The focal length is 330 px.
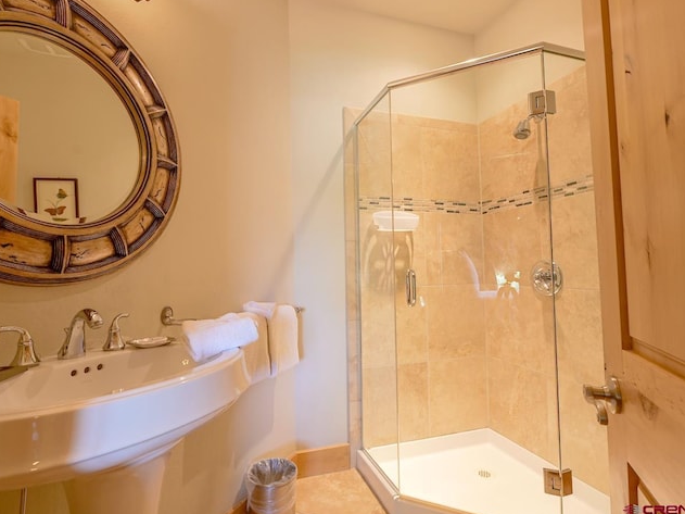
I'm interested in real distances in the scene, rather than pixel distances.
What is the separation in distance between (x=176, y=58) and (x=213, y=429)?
145 centimetres

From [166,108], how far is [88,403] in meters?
1.05

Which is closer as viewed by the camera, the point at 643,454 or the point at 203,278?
the point at 643,454

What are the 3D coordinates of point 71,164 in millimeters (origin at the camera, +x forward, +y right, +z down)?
(1027, -833, -283)

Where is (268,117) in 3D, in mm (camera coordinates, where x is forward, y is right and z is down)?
(1650, -365, -688)

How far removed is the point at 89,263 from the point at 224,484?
3.25 ft

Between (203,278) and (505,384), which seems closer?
(203,278)

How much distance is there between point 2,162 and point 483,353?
2.25 metres

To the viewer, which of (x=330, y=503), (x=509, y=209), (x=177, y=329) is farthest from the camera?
(x=509, y=209)

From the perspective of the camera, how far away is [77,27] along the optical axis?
103 centimetres

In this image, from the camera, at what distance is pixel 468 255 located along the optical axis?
6.57 ft

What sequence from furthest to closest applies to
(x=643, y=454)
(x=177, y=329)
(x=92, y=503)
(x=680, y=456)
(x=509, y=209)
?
(x=509, y=209), (x=177, y=329), (x=92, y=503), (x=643, y=454), (x=680, y=456)

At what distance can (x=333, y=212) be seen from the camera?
1846mm

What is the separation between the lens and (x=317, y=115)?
6.01ft

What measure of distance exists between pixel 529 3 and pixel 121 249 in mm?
2348

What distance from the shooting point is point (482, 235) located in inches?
78.7

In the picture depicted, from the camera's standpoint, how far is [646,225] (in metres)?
0.47

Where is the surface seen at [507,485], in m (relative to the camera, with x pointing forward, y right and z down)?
(1.60, 0.80, 1.10)

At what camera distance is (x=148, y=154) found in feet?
3.86

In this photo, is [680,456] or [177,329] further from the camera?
[177,329]

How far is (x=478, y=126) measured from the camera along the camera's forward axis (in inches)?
79.9

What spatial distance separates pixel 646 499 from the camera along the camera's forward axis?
19.5 inches

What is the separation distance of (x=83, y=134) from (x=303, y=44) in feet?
4.09
